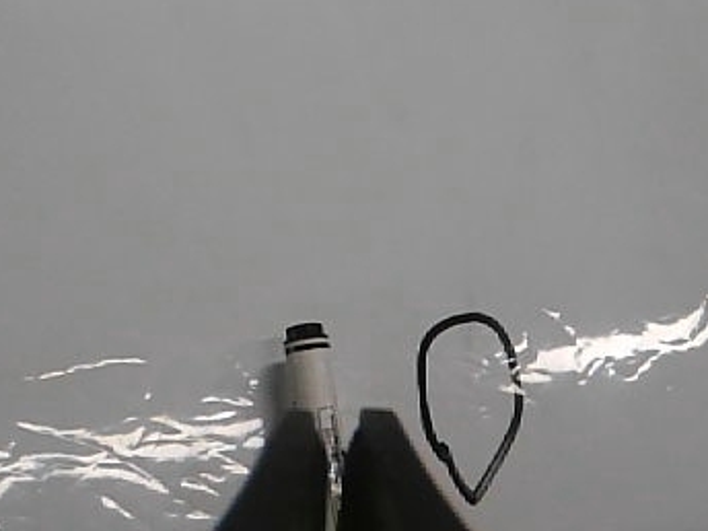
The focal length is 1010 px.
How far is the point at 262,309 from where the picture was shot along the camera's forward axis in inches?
14.16

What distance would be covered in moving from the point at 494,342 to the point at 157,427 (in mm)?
132

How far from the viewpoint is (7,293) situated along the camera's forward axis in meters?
0.33

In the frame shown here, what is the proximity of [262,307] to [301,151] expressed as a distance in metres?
0.06

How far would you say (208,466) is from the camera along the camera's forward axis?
340 millimetres

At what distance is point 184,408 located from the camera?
0.34m

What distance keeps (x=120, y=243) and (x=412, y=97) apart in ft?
0.43

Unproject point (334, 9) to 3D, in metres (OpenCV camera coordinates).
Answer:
(-0.008, -0.103, 0.400)

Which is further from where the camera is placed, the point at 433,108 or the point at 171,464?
the point at 433,108

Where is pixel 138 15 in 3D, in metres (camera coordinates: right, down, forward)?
(-0.079, -0.092, 0.368)

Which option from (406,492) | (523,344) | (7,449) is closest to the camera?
(406,492)

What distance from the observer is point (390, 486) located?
95mm

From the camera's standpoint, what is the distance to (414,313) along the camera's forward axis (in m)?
0.38

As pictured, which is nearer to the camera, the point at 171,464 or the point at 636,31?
the point at 171,464

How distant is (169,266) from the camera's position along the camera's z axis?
1.151ft

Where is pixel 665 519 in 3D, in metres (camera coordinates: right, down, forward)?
(0.119, 0.096, 0.399)

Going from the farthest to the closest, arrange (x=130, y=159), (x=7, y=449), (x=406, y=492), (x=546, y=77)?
1. (x=546, y=77)
2. (x=130, y=159)
3. (x=7, y=449)
4. (x=406, y=492)

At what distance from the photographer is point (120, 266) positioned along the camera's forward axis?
0.34 m

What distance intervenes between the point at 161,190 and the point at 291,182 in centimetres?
4.9

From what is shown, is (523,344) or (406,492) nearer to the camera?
(406,492)

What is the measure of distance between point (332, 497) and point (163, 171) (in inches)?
10.40

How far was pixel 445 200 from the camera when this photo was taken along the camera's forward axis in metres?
0.40

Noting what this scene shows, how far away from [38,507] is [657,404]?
0.24 meters
